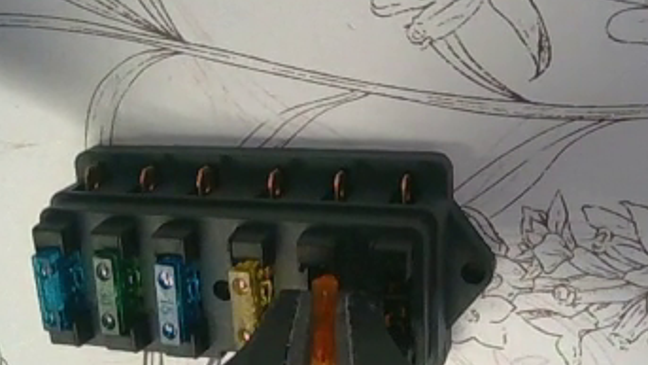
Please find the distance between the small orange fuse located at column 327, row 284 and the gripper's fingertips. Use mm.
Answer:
8 mm.
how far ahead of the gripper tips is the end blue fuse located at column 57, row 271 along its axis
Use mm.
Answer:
17 mm.
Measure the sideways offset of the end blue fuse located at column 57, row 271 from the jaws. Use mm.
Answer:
Left by 56 mm.
